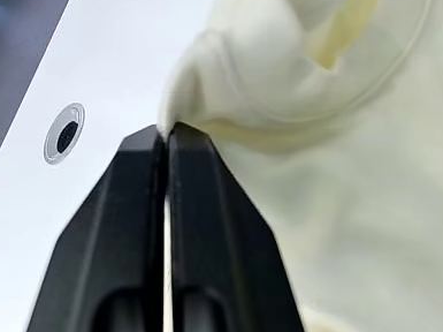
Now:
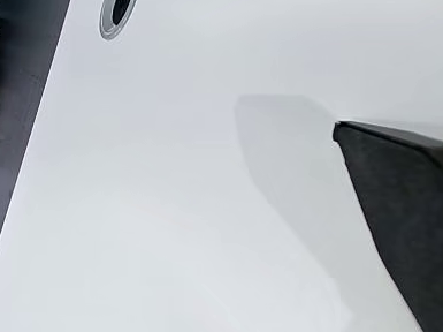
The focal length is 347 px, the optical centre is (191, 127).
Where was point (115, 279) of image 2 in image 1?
out of view
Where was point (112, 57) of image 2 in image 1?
[55, 180]
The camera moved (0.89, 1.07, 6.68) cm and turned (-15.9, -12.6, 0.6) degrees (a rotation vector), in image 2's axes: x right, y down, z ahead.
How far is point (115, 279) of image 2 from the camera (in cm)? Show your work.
Match in image 1: out of view, so can't triangulate
Depth by eye ~ 17.3 cm
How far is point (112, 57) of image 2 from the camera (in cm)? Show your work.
Match in image 1: (55, 180)
Lens distortion: small
Corrected for the turn = (55, 180) rotated by (15.9, 12.6, -0.6) degrees = (138, 83)
Disparity in x = 138 - 112 = 26 px
Pixels from centre = 138 - 191 = -53 px
Depth = (focal length * move right - pixels from centre * move ahead) / disparity = (347 * 0.89 - (-53) * 6.68) / 26 = (308.83 - (-354.04)) / 26 = 662.87 / 26 = 25.5 cm
